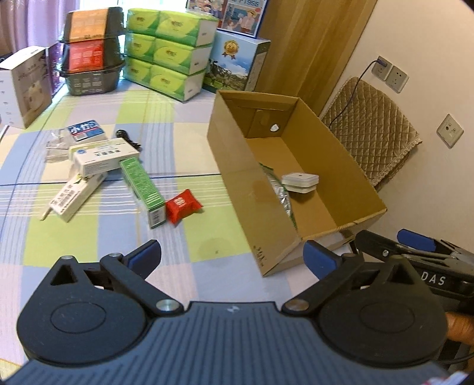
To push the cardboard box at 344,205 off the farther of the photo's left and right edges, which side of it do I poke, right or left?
right
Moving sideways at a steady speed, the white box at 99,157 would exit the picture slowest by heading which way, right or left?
right
